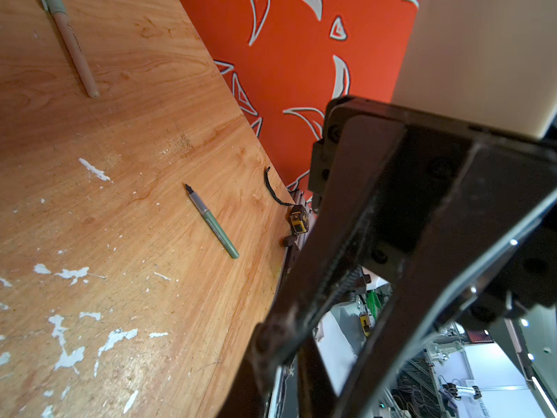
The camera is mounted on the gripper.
Query: Is the camera more than 32 in away from point column 374, row 24?
Result: no
Query: Please identify which of point column 4, row 251 and point column 215, row 330 is nearest the camera.
Result: point column 4, row 251
Query: Is point column 265, row 67 located more distant from the camera compared to point column 178, row 164?
Result: yes
Query: From the camera, how far is point column 8, row 338? (in inches) Just the number.
Result: 5.7
